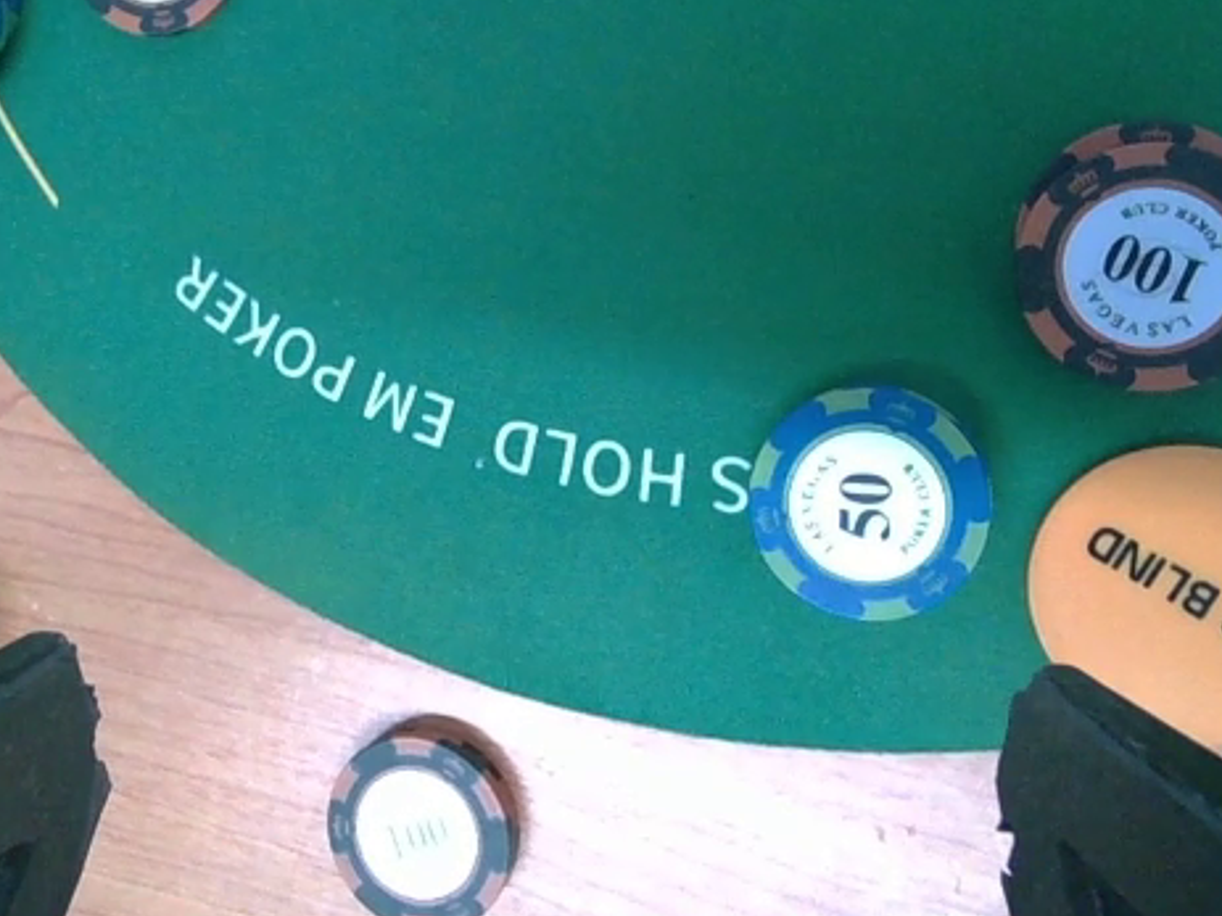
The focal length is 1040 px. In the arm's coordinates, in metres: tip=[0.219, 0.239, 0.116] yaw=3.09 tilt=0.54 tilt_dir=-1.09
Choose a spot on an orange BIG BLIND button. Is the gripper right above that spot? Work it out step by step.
Orange BIG BLIND button: pixel (1196, 584)
Spot straight below the gripper: (721, 533)
Gap right in the image ≈ 0.078 m
Gap up in the image ≈ -0.004 m
Image right, in the arm's axes = (cos(yaw), sin(yaw)) = (cos(3.09), sin(3.09)) = (-0.999, 0.052)
Image up, in the arm's axes = (-sin(yaw), cos(yaw)) = (-0.052, -0.999)
Move = gap right * image right + gap up * image up = 0.078 * (-0.999, 0.052) + (-0.004) * (-0.052, -0.999) = (-0.078, 0.008) m
Target = tip + move = (0.219, 0.239) + (-0.078, 0.008) = (0.141, 0.247) m
Distance to move = sqrt((-0.078)^2 + 0.008^2) = 0.078 m
Lined up (within 0.02 m)? 0.078 >= 0.02, so no
